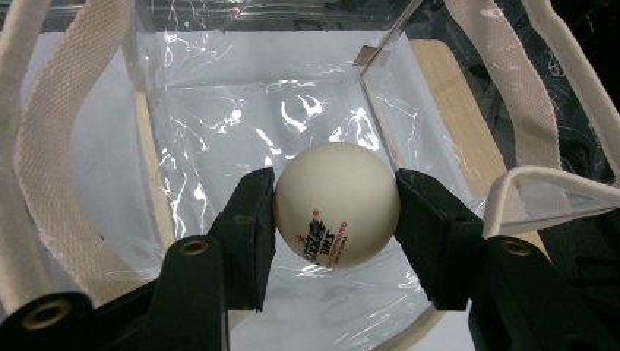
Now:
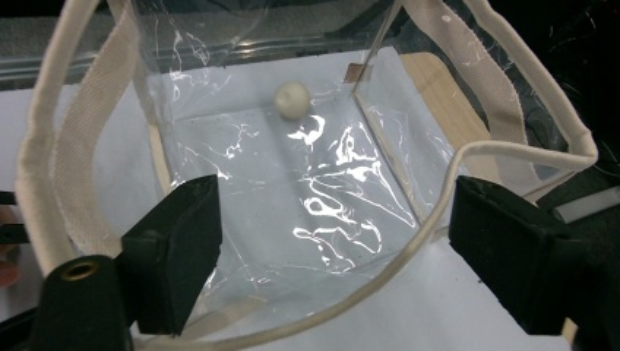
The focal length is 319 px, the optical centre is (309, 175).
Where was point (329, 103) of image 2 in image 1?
[335, 85]
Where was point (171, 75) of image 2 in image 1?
[166, 37]
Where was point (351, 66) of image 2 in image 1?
[364, 48]
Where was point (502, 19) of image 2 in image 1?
[562, 24]
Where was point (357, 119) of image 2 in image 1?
[362, 106]
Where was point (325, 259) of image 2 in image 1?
hidden
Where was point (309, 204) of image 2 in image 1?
hidden
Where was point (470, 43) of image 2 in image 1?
[511, 45]
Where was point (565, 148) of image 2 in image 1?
[609, 177]
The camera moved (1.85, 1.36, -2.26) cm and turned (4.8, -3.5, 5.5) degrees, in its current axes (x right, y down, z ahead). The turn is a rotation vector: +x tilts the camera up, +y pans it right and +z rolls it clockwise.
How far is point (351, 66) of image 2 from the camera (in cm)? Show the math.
In image 1: (364, 48)
Lens distortion: small
With the camera's turn undone = (364, 48) rotated by (-4.8, 3.5, -5.5) degrees = (371, 71)
Disparity in x = 371 - 351 = 20 px
Pixels from centre = 371 - 309 = 62 px
Depth = (focal length * move right - pixels from centre * move ahead) / disparity = (319 * 1.85 - 62 * (-2.26)) / 20 = (590.15 - (-140.12)) / 20 = 730.27 / 20 = 36.5 cm
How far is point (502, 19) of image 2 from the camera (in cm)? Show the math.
In image 1: (562, 24)
Lens distortion: small
With the camera's turn undone = (562, 24) rotated by (-4.8, 3.5, -5.5) degrees = (569, 25)
Disparity in x = 569 - 502 = 67 px
Pixels from centre = 569 - 309 = 260 px
Depth = (focal length * move right - pixels from centre * move ahead) / disparity = (319 * 1.85 - 260 * (-2.26)) / 67 = (590.15 - (-587.6)) / 67 = 1177.75 / 67 = 17.6 cm
